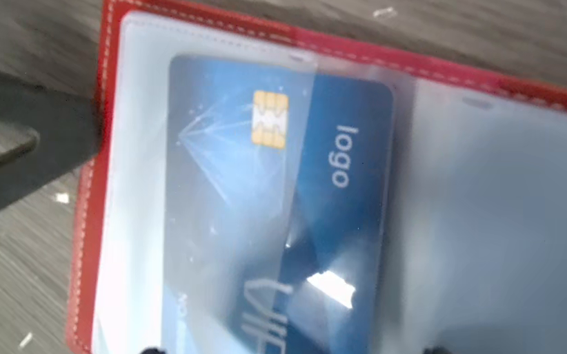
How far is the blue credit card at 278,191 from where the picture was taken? about 10.2 cm
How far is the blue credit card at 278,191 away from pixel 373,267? about 2.5 cm
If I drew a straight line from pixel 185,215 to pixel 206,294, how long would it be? about 1.8 cm
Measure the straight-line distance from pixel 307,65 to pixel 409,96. about 2.1 cm
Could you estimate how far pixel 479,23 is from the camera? about 8.2 cm
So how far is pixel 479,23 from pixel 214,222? about 7.1 cm
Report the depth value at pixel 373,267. about 9.5 cm
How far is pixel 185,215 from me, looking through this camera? about 11.7 cm
